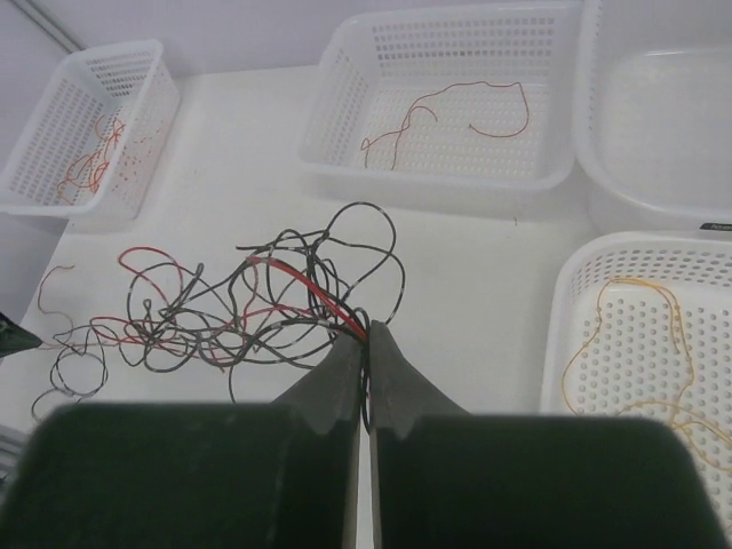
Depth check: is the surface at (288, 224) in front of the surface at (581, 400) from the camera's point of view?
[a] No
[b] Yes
[a]
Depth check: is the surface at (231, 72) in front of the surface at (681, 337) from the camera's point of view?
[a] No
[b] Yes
[a]
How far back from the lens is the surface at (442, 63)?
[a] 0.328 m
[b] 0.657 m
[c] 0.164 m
[b]
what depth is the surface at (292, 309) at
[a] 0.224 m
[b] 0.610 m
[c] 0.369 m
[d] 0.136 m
[b]
